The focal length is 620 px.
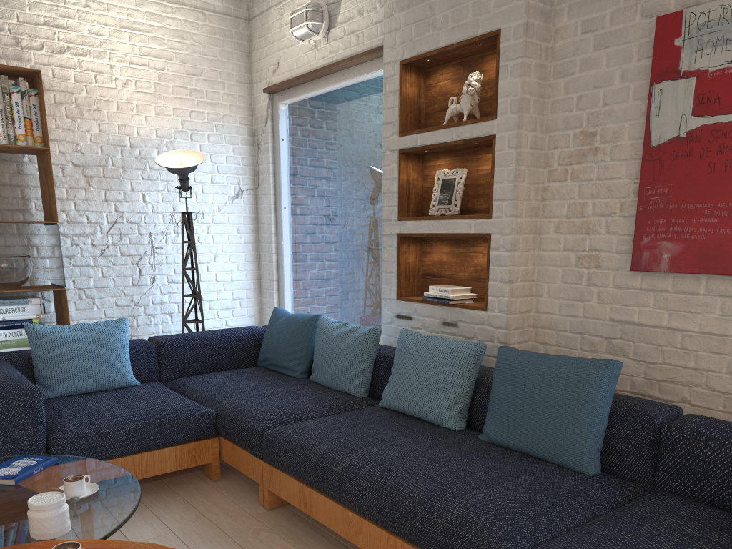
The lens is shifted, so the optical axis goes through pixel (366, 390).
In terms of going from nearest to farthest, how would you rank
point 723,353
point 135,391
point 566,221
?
point 723,353 → point 566,221 → point 135,391

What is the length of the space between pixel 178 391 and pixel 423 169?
6.19 feet

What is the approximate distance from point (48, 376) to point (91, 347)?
0.86ft

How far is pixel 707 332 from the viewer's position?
243cm

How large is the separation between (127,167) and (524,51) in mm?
2909

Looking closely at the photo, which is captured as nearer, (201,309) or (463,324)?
(463,324)

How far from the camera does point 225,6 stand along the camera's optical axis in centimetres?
458

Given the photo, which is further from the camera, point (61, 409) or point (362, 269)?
point (362, 269)

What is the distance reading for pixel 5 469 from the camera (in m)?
2.25

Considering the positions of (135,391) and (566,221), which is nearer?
(566,221)

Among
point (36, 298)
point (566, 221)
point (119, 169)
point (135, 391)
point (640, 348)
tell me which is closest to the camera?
point (640, 348)

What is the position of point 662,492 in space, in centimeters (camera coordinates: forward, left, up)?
(216, -103, -35)

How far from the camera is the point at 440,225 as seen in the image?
10.6ft

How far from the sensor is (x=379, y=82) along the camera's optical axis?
3.83m

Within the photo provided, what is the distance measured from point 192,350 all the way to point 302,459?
5.27ft

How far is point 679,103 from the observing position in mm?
2351

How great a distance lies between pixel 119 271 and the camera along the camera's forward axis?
14.7 ft

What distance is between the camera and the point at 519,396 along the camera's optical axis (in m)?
2.44

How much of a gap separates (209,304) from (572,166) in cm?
309

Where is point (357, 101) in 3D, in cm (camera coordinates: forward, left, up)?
(401, 5, 186)

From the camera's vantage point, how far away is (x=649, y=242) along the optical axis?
99.2 inches

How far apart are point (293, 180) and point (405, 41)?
1.70m

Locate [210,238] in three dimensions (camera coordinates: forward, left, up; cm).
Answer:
(485, 121, 119)
